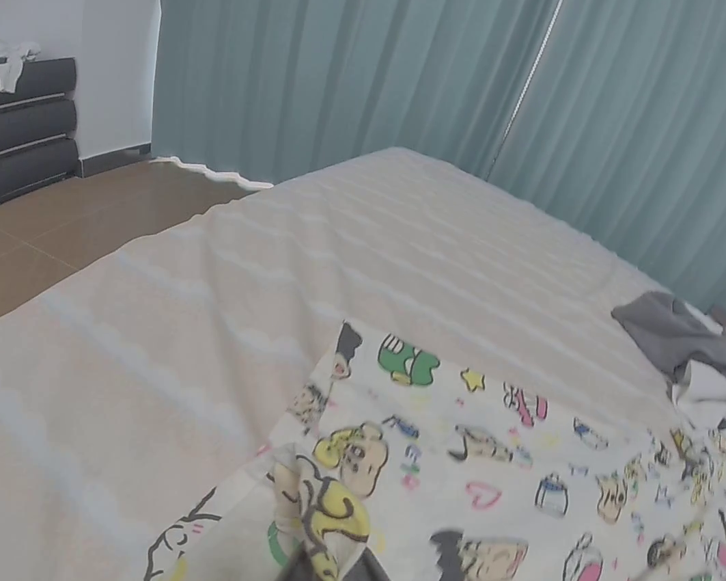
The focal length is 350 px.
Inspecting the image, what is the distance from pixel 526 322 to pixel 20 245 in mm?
1476

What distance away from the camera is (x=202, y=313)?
24.2cm

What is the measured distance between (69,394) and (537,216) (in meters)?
1.122

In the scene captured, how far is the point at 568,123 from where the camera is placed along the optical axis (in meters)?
1.205

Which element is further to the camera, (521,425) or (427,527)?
(521,425)

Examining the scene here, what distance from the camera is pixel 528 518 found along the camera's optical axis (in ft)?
0.553

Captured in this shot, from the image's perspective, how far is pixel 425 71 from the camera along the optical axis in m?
1.293

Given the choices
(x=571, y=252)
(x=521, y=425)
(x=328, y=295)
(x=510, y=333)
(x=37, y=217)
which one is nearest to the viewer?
(x=521, y=425)

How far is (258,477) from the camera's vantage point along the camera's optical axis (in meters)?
0.147

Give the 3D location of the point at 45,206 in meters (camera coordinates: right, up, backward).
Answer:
(-1.300, 0.414, -1.147)

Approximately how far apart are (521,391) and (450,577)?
0.594ft

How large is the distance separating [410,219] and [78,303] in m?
0.469

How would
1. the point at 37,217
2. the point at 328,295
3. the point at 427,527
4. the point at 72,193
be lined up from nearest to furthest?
the point at 427,527
the point at 328,295
the point at 37,217
the point at 72,193

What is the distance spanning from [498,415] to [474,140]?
4.405ft

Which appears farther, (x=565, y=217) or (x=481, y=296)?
(x=565, y=217)

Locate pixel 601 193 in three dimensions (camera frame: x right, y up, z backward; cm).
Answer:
(93.7, 41.0, -127.0)

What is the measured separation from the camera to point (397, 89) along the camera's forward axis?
1354 mm

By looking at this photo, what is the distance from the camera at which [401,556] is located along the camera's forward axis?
12.9 centimetres

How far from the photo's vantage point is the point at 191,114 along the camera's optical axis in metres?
1.645

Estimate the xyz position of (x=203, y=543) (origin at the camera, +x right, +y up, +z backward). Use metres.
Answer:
(-0.067, -0.105, -0.116)

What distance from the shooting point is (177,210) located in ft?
4.569

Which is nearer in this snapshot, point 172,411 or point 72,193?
point 172,411

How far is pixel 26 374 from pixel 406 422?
0.237 metres
